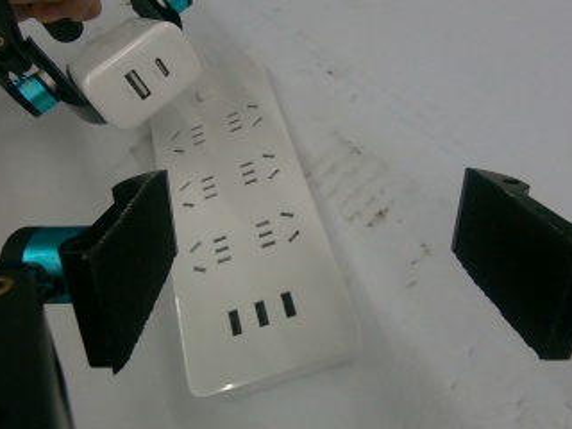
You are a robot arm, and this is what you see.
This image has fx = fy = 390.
**How far does the power strip @ (251,242) lie from the point of view of this shot?
1) 432mm
2) 209mm
3) 101mm**
2)

**Quick one: the point at (88,152) or the point at (395,315), which is farther out from the camera?
1) the point at (88,152)
2) the point at (395,315)**
1)

**Say how much deeper the point at (460,47) sits than the point at (227,351).
1) 45mm
2) 93mm**
2)

**Quick check: how far is the point at (227,351) from the power strip @ (251,242)?
1) 56mm
2) 117mm**
1)

**How much distance separates the camera from the point at (483,154)?
1) 62mm
2) 120mm
3) 236mm**
3)

**Find the depth of the point at (109,183).
1) 168mm
2) 288mm**
2)

**what is distance of the point at (109,329) to the camera
1) 45mm
2) 27mm
3) 16mm
4) 75mm**
4)

